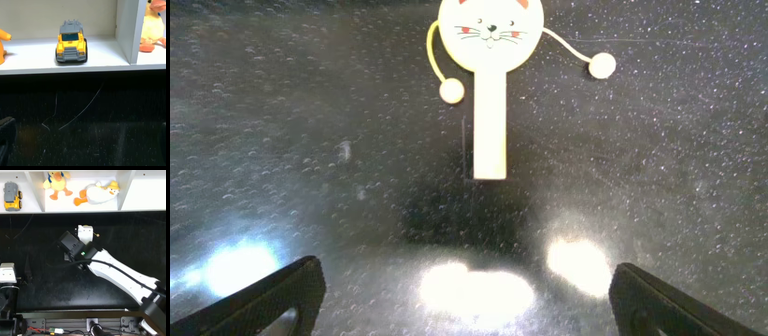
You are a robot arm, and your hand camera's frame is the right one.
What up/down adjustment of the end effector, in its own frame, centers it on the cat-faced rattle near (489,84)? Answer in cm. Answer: Up: 4.2 cm
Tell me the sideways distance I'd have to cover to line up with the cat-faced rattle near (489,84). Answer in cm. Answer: Right: 0.9 cm
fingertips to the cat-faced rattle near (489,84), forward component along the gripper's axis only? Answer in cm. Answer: 7.3 cm
